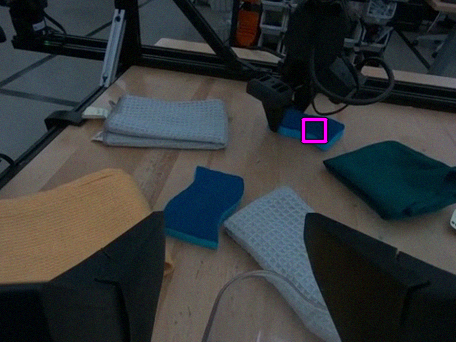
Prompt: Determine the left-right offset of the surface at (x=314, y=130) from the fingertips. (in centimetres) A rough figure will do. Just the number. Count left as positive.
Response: -15

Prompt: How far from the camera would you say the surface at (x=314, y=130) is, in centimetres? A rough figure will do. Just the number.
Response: 46

